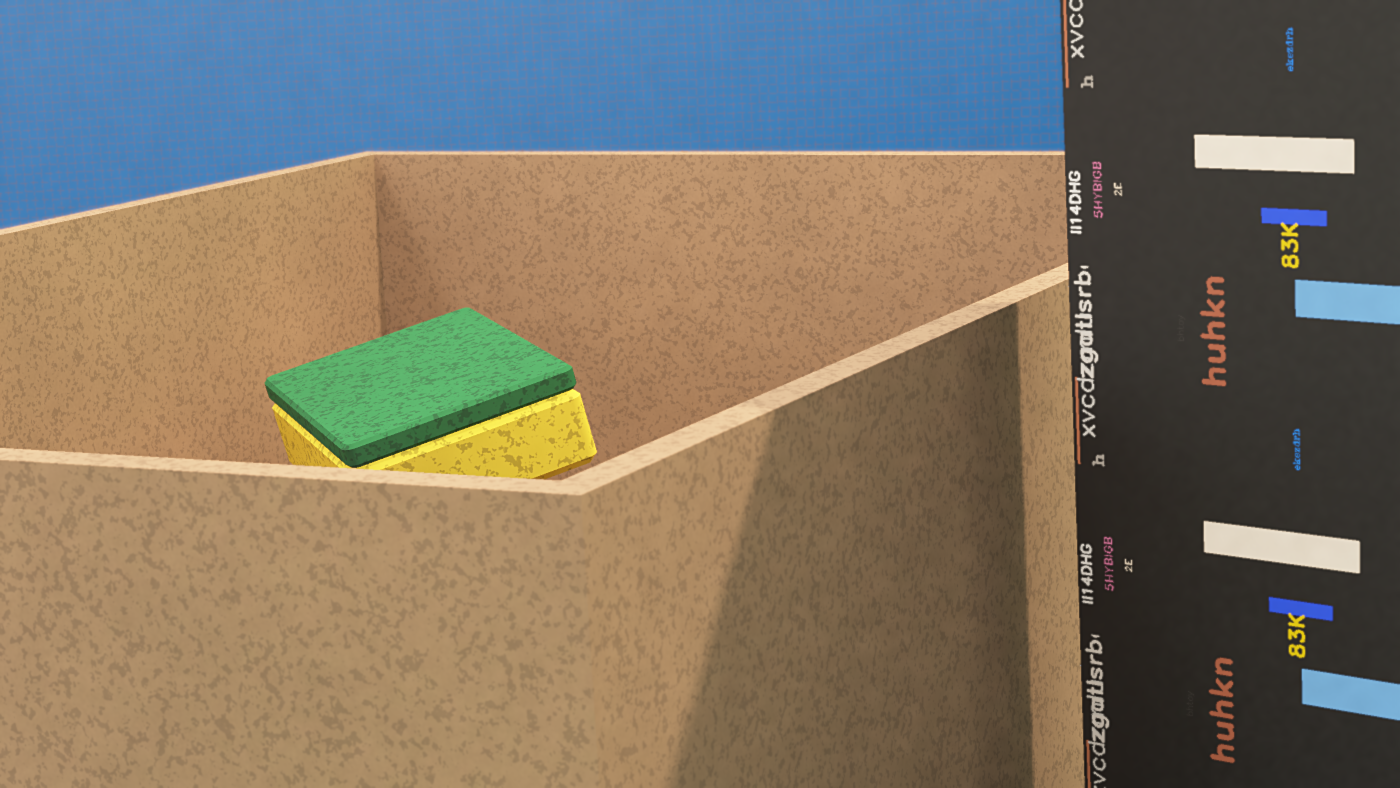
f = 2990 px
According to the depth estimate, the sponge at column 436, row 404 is 28.1 in from the camera.
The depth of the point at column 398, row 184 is 34.9 in.
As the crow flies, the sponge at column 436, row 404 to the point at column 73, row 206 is 132.6 in.
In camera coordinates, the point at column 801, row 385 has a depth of 19.1 in.
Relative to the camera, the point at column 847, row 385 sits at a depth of 19.3 in.
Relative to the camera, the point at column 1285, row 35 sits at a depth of 18.7 in.
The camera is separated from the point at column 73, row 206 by 156.8 in.
